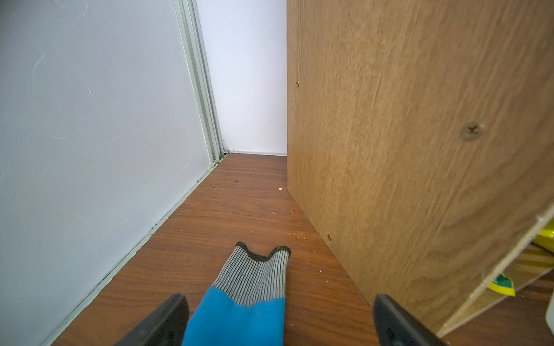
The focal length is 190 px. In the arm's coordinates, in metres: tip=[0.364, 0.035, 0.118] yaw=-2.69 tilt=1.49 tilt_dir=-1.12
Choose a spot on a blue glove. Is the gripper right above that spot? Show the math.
Blue glove: pixel (239, 314)
Going straight down, the gripper lands: below the picture
Gap right in the picture ~ -0.034 m
Gap up in the picture ~ 0.034 m
Picture right, in the arm's axes = (cos(yaw), sin(yaw)) = (cos(-2.69), sin(-2.69)) = (-0.900, -0.436)
Picture up, in the arm's axes = (-sin(yaw), cos(yaw)) = (0.436, -0.900)
Move = gap right * picture right + gap up * picture up = -0.034 * (-0.900, -0.436) + 0.034 * (0.436, -0.900) = (0.045, -0.016) m
New position = tip + move = (0.364, 0.035) + (0.045, -0.016) = (0.409, 0.019) m
Length of the move = sqrt(0.045**2 + (-0.016)**2) = 0.048 m
Lined up (within 0.02 m)? 0.048 >= 0.02, so no
